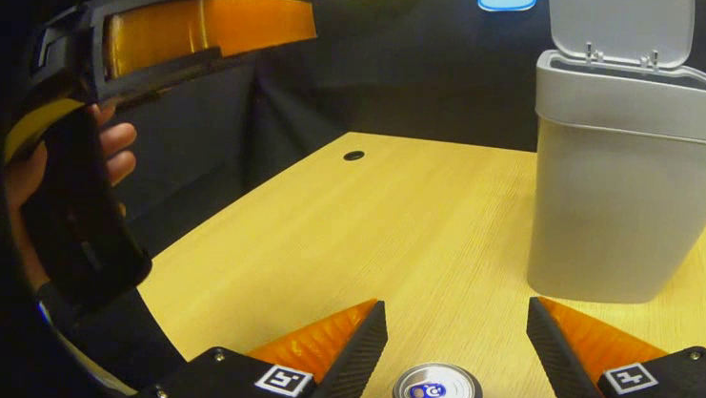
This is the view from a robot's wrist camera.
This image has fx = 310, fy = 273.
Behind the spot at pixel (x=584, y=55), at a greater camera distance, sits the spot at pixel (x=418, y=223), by 24cm.
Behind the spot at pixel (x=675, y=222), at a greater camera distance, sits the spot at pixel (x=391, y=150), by 60cm.
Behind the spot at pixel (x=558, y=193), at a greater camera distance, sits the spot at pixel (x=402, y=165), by 46cm.
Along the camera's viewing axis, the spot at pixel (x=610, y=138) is 14cm out.
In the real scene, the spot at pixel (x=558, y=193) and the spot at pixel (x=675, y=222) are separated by 11cm, point to point.
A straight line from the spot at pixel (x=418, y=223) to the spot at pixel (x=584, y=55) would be 37cm long.
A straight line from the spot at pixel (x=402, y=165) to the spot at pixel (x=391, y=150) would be 10cm long.
